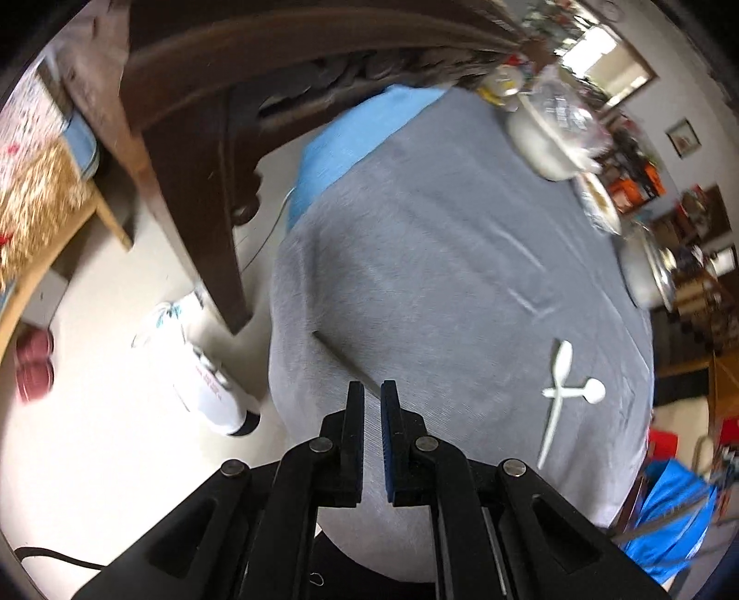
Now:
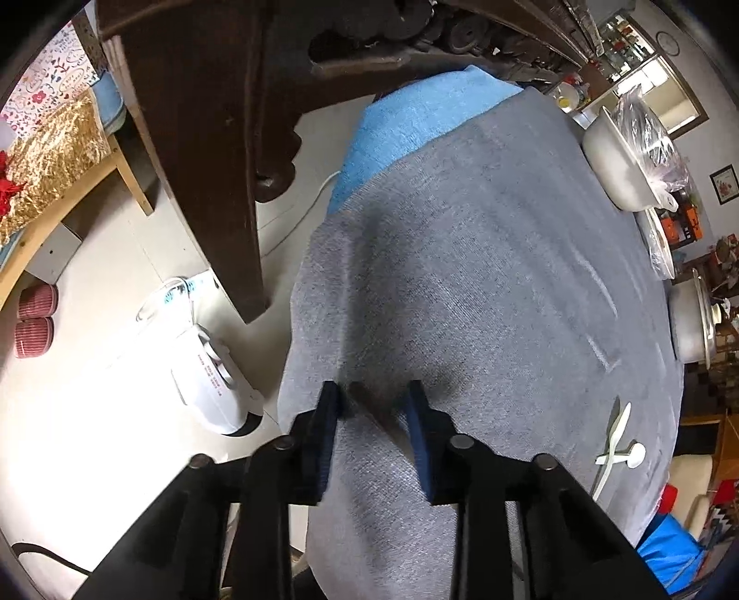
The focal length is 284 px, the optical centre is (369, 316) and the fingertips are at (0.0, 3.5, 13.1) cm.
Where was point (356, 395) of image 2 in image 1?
[317, 338]
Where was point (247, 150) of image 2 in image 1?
[225, 192]
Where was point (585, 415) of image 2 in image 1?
[518, 351]
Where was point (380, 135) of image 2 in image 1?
[316, 168]
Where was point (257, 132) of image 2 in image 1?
[230, 178]
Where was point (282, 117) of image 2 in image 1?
[246, 164]
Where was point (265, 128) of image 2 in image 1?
[236, 174]
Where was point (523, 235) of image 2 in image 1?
[437, 219]
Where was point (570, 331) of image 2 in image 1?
[489, 286]
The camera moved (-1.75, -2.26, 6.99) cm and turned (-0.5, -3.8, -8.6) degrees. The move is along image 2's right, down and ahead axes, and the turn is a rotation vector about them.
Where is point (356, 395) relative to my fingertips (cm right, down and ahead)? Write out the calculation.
Match in image 1: (317, 338)
Lens distortion: small
Without the rotation = (317, 338) rotated by (0.5, 3.8, 8.6) degrees = (334, 329)
Shift in y = 329 - 395 = -66 px
Pixels from centre = 329 - 316 = 13 px
Depth = (focal length × move down - pixels from centre × move ahead) / shift = (284 × (-2.26) - 13 × 6.99) / (-66) = (-641.84 - 90.87) / (-66) = -732.71 / (-66) = 11.1 cm
Right of the camera = (x - centre x) × depth / focal length = (356 - 369) × 11.1 / 284 = -0.5 cm
Down from the camera = (y - centre y) × depth / focal length = (395 - 316) × 11.1 / 284 = 3.1 cm
From the fingertips = (right, down, depth) - fingertips = (-0.5, 3.1, 11.1) - (0.0, 3.5, 13.1) = (-0.5, -0.4, -2.0) cm
Is that point where the fingertips would close? yes
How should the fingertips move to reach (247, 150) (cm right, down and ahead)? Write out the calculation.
Match in image 1: (225, 192)
Lens distortion: large, but it has little effect on this depth
Without the rotation = (225, 192) rotated by (0.5, 3.8, 8.6) degrees = (267, 174)
Shift in y = 174 - 150 = 24 px
Pixels from centre = 174 - 316 = -142 px
Depth = (focal length × move down - pixels from centre × move ahead) / shift = (284 × (-2.26) - (-142) × 6.99) / 24 = (-641.84 - (-992.58)) / 24 = 350.74 / 24 = 14.6 cm
Right of the camera ≈ -7.8 cm
Down from the camera ≈ -10.6 cm
From the fingertips = (right, down, depth) - fingertips = (-7.8, -10.6, 14.6) - (0.0, 3.5, 13.1) = (-7.8, -14.1, 1.5) cm
Is that point where the fingertips would close? no
